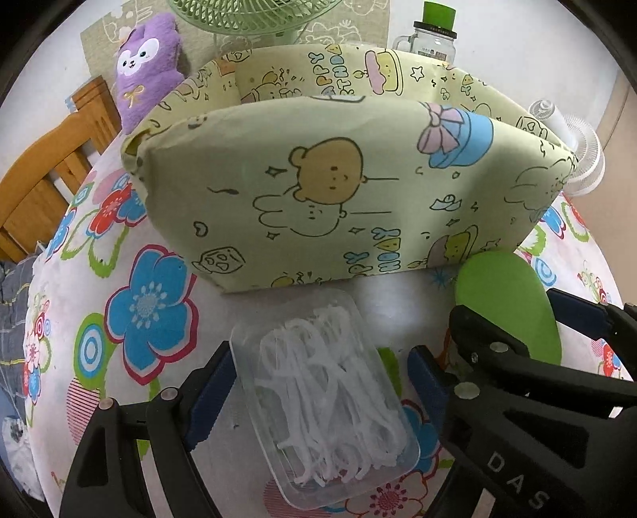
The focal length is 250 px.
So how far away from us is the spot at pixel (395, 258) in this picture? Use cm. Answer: Estimated at 11.5 cm.
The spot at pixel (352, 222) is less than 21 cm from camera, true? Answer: yes
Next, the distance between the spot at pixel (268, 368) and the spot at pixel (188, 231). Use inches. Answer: Roughly 2.7 in in a straight line.
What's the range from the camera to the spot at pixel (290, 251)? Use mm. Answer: Around 97 mm.
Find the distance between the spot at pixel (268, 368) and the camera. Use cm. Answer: About 10.4 cm from the camera.
